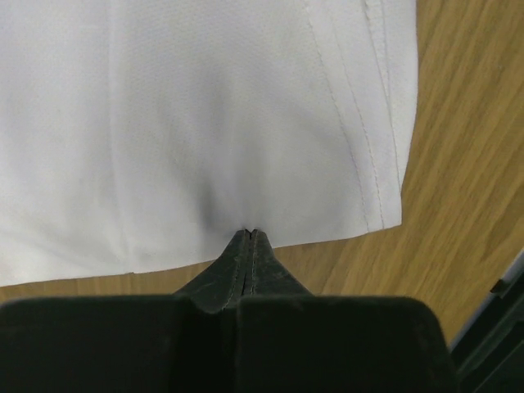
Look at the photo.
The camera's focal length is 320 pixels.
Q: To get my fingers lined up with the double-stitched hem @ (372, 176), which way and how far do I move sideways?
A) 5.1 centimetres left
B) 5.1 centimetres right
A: B
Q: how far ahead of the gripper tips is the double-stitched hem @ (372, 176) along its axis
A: 1.1 centimetres
